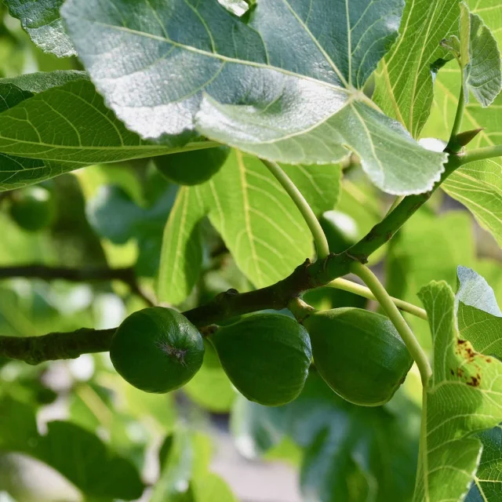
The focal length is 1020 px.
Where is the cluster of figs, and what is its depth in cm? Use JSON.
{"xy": [267, 354], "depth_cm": 39.5}
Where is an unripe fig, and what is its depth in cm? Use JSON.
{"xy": [358, 354], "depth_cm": 38.2}
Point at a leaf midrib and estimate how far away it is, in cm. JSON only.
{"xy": [220, 56], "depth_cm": 35.0}
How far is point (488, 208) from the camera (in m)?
0.421
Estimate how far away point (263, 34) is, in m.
0.359
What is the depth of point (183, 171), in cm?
45.0
